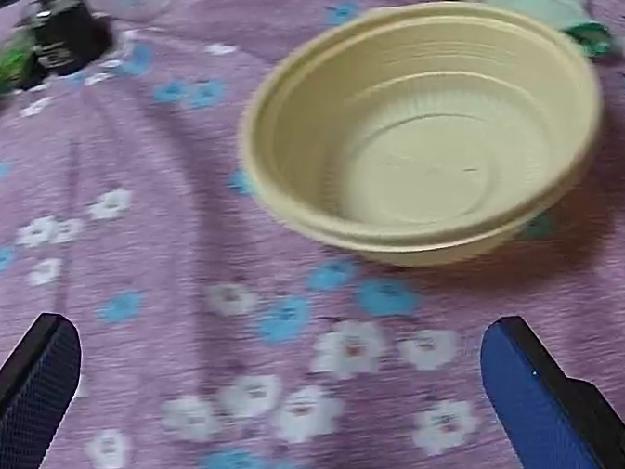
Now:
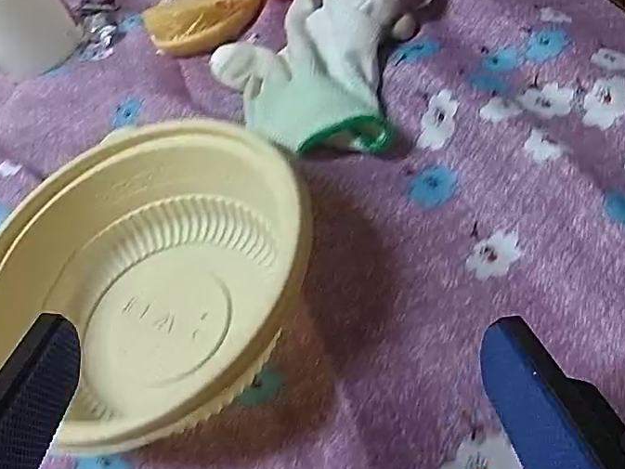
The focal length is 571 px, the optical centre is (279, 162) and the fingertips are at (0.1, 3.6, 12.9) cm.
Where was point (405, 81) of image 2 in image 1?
[612, 7]
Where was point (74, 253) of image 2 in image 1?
[333, 111]
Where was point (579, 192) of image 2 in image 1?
out of view
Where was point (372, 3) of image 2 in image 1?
out of view
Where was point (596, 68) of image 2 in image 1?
out of view
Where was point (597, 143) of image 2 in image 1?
out of view
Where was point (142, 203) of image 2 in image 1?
[399, 75]
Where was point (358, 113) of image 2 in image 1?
[586, 22]
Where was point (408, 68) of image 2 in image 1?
out of view
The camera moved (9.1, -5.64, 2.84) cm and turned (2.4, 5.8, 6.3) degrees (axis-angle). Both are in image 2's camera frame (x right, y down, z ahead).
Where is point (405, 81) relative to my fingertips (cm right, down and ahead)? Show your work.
Match in image 1: (612, 7)
Lens distortion: too large to triangulate
Depth ≈ 27.3 cm
Right of the camera ≈ 6.2 cm
Down from the camera ≈ -4.0 cm
From the fingertips = (right, down, depth) − fingertips = (6.2, -4.0, 27.3) − (0.1, 3.6, 12.9) = (6.1, -7.6, 14.4) cm
Between the fingers? no
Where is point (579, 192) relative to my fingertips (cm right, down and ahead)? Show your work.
Match in image 1: out of view, so can't triangulate
Depth ≈ 18.0 cm
Right of the camera ≈ 10.5 cm
Down from the camera ≈ 1.1 cm
From the fingertips = (right, down, depth) − fingertips = (10.5, 1.1, 18.0) − (0.1, 3.6, 12.9) = (10.4, -2.5, 5.1) cm
Between the fingers? no
